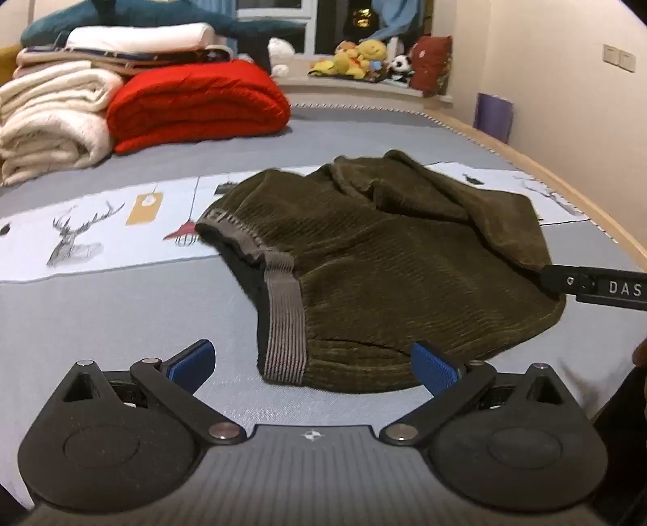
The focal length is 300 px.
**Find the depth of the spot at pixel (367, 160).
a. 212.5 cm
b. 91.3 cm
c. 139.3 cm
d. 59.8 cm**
d

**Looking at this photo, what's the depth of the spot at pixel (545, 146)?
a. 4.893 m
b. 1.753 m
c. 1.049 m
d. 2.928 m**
c

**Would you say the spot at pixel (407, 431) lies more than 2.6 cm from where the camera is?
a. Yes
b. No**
a

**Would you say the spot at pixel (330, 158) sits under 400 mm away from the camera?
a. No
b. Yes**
a

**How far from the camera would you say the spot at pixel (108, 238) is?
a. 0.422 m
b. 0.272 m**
a

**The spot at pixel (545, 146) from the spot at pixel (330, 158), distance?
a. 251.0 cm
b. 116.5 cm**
b

